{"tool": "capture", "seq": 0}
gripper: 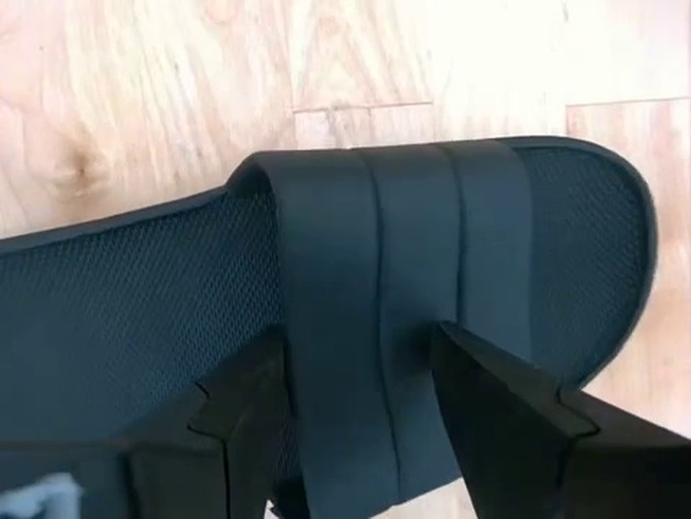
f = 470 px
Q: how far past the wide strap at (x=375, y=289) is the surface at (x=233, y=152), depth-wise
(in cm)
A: ~3.5 cm
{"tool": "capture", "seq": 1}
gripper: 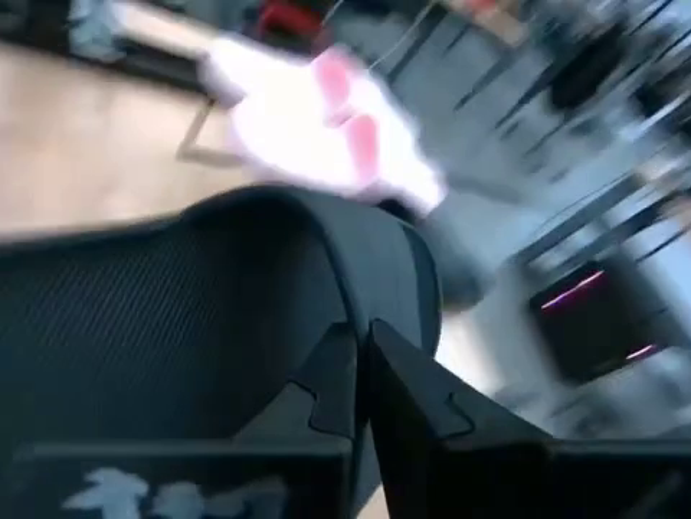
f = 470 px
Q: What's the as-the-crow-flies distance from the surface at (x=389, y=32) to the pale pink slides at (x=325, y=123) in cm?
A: ~329.5 cm
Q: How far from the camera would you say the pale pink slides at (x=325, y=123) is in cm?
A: ~47.1 cm
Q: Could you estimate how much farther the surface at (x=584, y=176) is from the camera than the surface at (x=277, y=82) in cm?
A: ~402.7 cm
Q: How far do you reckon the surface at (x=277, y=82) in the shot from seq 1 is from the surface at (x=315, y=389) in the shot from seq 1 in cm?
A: ~43.8 cm
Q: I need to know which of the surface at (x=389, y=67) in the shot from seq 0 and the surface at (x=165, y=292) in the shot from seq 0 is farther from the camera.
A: the surface at (x=389, y=67) in the shot from seq 0
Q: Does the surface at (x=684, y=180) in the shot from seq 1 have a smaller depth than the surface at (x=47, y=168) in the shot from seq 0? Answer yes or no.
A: no
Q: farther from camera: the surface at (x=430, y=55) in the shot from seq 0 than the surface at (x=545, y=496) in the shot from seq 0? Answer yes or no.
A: yes
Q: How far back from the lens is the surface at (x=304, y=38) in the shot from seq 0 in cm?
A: ~15.0 cm
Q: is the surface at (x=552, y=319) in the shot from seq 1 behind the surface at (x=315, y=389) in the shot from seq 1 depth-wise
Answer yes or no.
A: yes
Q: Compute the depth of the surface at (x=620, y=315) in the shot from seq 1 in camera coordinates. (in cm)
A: ~219.1 cm
